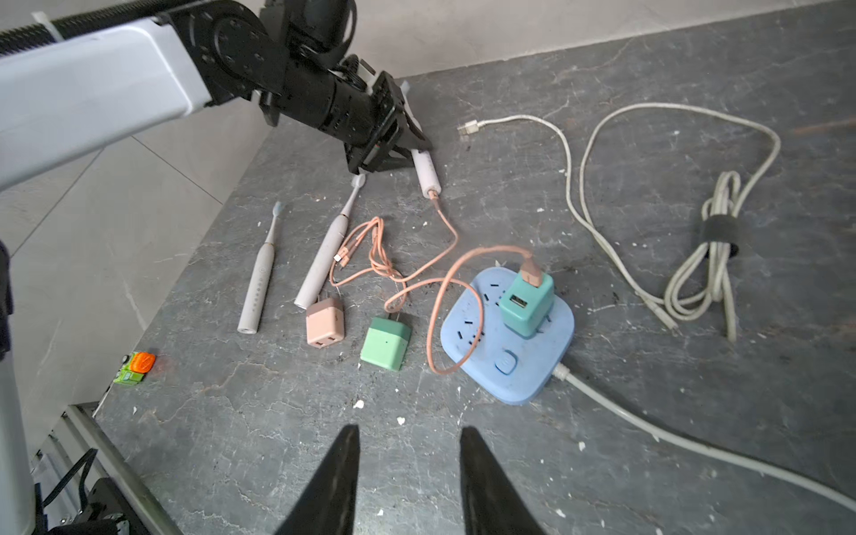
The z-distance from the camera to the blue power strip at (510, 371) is 24.5 cm.
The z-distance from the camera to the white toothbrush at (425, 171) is 39.8 cm.
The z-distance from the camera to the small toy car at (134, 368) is 46.5 cm.
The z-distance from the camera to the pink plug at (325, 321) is 34.7 cm.
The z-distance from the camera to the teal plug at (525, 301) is 22.0 cm.
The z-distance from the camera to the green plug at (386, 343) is 30.6 cm.
